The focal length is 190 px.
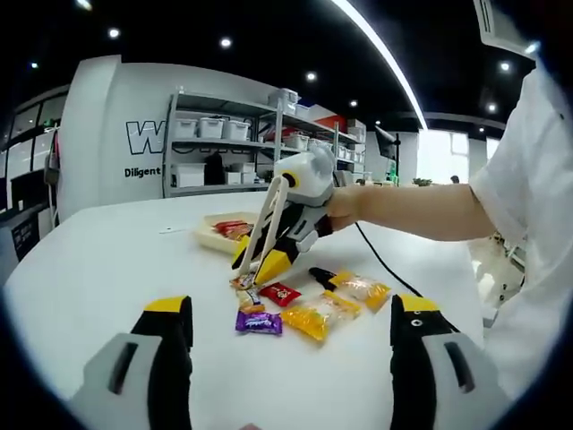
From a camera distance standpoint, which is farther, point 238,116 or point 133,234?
point 238,116

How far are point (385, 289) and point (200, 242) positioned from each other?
311mm

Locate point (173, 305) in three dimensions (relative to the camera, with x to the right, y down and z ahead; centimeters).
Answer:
(-6.6, 5.1, 8.2)

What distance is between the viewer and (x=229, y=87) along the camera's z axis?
2381mm

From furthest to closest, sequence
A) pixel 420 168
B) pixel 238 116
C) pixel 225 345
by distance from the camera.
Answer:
1. pixel 420 168
2. pixel 238 116
3. pixel 225 345

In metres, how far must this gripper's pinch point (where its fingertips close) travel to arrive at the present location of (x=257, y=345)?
0.068

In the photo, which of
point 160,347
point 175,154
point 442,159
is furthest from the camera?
point 442,159

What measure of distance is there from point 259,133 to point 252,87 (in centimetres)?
86.2

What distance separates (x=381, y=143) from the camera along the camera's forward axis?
1.819 m

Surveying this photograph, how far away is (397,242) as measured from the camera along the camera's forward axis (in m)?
0.397

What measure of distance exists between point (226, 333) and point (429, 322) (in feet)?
0.522

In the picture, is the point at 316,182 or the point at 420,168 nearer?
the point at 316,182

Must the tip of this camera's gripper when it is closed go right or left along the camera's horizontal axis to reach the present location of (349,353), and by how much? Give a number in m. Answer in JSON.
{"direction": "right", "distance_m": 0.054}

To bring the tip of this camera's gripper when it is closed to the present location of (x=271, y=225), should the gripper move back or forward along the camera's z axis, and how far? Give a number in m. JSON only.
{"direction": "forward", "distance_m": 0.095}

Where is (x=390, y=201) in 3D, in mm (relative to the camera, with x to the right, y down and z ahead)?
(162, -23, 272)

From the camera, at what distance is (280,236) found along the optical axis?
0.792 ft

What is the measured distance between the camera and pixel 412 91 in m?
2.256

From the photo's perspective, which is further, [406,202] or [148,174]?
[148,174]

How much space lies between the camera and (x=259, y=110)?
93.83 inches

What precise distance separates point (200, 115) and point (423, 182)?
3940mm

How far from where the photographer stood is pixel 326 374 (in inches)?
4.09

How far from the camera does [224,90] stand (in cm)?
234.1

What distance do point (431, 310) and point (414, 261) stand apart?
279mm

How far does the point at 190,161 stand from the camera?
2.338m

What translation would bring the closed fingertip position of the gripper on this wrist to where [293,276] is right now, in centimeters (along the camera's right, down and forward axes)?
(0.7, 3.5, 13.1)

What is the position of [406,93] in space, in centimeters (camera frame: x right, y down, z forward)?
(208.0, -218.1, 237.9)
